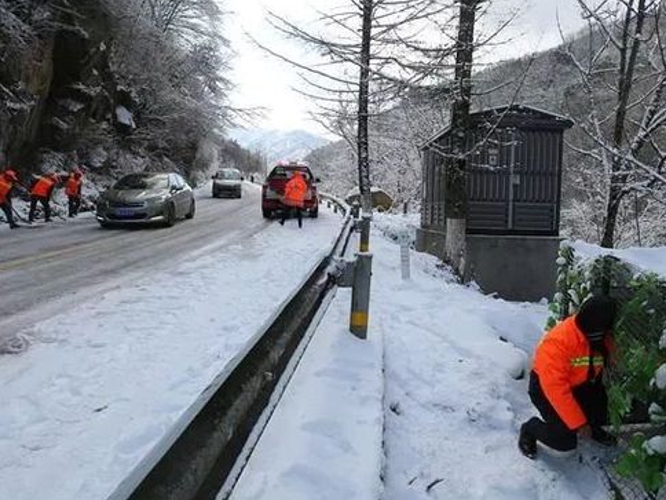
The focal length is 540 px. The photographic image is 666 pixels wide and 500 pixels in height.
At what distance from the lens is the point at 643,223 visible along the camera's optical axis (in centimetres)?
1687

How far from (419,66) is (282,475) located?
32.2ft

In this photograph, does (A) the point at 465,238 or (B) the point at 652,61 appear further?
(A) the point at 465,238

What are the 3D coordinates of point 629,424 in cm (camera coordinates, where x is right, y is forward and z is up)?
(221, 399, -130)

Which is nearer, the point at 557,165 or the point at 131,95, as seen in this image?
the point at 557,165

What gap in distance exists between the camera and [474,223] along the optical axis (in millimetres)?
14885

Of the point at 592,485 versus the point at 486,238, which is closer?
the point at 592,485

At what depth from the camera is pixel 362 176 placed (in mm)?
16853

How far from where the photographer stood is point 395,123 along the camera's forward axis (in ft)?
92.9

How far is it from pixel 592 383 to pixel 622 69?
6.60m

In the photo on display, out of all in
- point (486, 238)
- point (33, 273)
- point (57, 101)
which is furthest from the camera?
point (57, 101)

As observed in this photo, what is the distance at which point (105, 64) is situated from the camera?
82.1 feet

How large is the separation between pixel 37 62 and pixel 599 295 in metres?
19.3

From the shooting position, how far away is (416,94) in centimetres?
1179

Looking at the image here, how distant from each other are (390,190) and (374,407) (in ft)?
137

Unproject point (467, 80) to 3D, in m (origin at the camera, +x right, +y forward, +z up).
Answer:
(2.72, 10.71, 3.43)

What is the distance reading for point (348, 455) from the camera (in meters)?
3.38

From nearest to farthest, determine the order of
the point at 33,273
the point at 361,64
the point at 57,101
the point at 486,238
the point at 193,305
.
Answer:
the point at 193,305
the point at 33,273
the point at 361,64
the point at 486,238
the point at 57,101

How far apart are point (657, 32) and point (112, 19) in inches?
835

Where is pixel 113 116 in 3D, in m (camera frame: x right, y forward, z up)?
(-11.26, 27.74, 6.89)

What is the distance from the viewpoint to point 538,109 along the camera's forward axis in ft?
47.7

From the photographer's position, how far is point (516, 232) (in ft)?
48.8

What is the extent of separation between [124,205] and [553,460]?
13120mm
